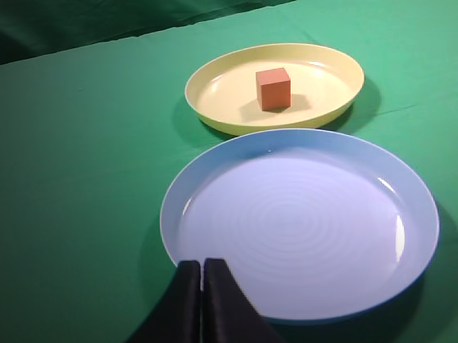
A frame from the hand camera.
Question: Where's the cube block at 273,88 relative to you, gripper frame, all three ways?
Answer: right by 0.079 meters, up by 0.011 meters, forward by 0.345 meters

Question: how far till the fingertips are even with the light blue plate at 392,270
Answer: 0.131 meters

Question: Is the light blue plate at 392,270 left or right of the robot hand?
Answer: right

